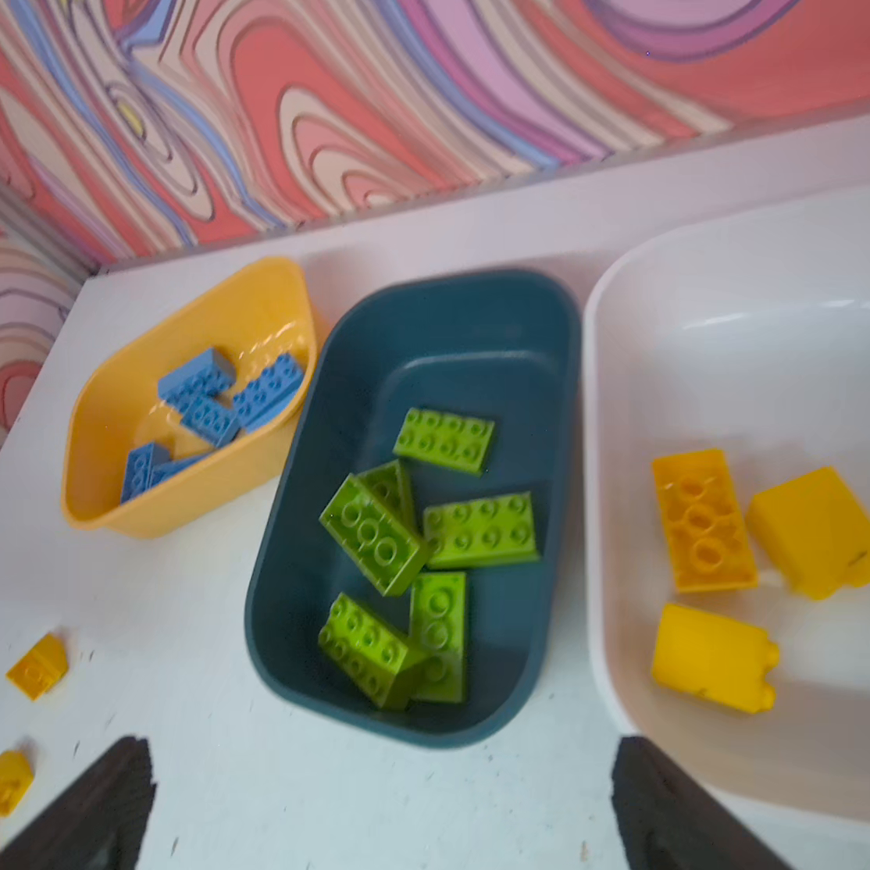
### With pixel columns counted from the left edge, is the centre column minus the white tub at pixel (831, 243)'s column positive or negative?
negative

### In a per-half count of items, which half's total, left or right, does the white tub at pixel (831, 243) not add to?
left

